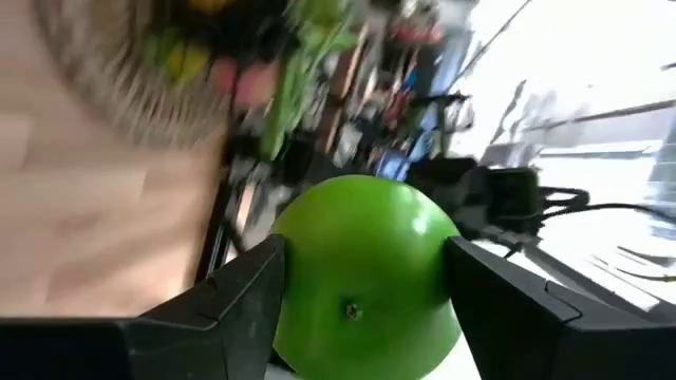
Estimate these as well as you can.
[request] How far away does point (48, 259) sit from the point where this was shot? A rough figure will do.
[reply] ~0.31 metres
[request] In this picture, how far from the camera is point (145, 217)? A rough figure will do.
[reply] ~0.44 metres
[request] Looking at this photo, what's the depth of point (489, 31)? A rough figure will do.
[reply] ~3.78 metres
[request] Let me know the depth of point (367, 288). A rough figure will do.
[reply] ~0.09 metres
